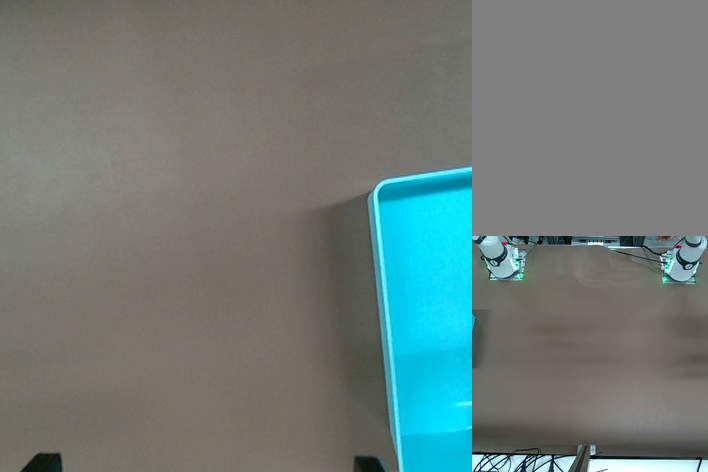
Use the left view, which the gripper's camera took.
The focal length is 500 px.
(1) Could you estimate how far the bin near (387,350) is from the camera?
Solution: 0.500 meters
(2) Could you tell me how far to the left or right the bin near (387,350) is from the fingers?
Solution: Right 0.156 meters
